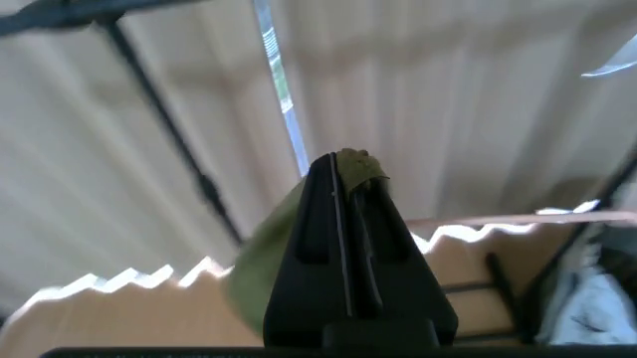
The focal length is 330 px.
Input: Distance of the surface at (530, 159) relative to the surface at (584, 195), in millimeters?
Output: I get 332 mm.
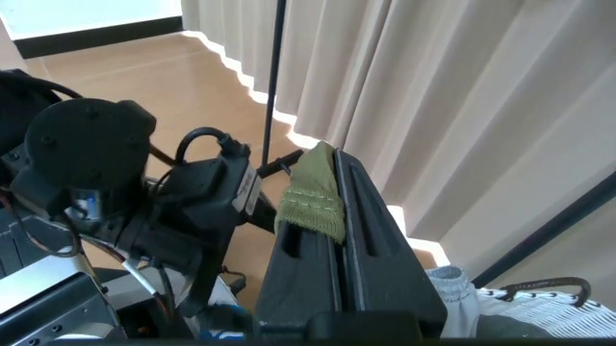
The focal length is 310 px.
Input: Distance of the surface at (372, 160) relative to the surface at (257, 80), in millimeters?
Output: I get 566 mm.
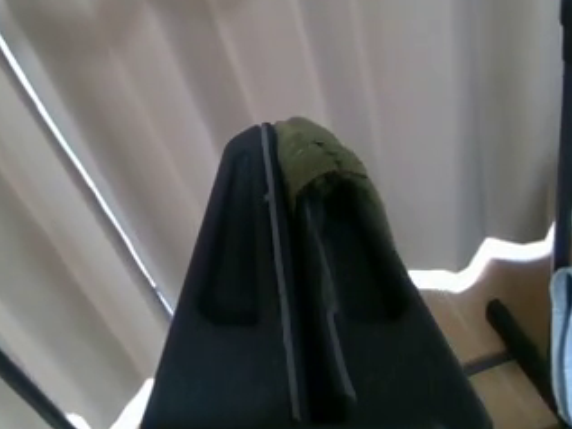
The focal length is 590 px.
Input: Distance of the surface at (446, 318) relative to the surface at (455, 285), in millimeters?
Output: I get 74 mm.
